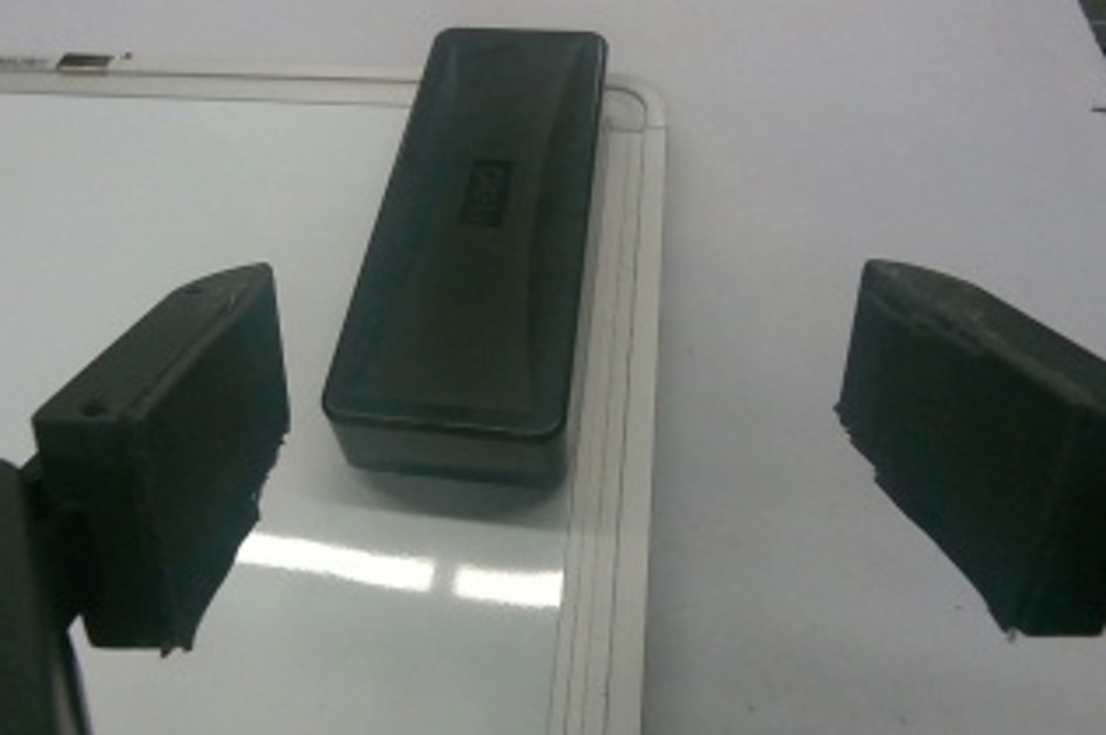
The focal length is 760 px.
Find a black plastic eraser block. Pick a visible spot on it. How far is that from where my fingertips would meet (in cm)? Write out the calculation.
Where the fingertips would meet: at (569, 359), depth ~ 11.2 cm
Black plastic eraser block: at (446, 400), depth ~ 15.2 cm
Forward = object depth - fingertip depth = 15.2 - 11.2 = 4.0 cm
Right of the fingertips ~ -2.1 cm
Down from the fingertips ~ 1.1 cm
Total distance = sqrt(forward**2 + right**2 + down**2) = sqrt(4.0**2 + (-2.1)**2 + 1.1**2) = 4.6 cm
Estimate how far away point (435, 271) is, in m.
0.17
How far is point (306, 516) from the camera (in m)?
0.17
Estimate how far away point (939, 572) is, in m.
0.16
